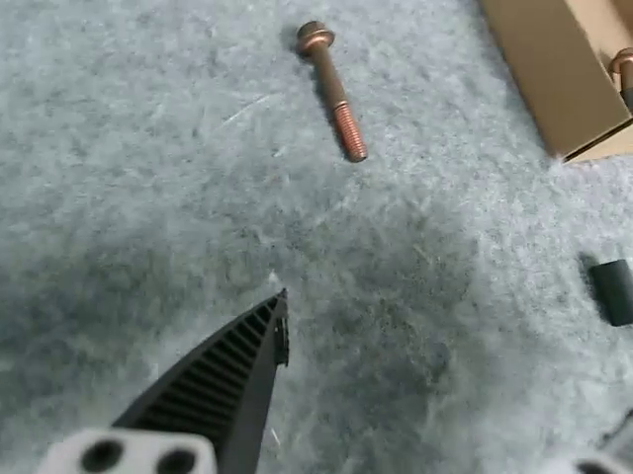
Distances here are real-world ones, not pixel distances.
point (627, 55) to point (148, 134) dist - 33.6 centimetres
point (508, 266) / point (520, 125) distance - 10.1 centimetres
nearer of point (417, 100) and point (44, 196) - point (44, 196)
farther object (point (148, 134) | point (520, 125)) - point (520, 125)
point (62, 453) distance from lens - 7.0 centimetres
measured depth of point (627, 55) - 32.2 centimetres
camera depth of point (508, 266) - 23.6 centimetres
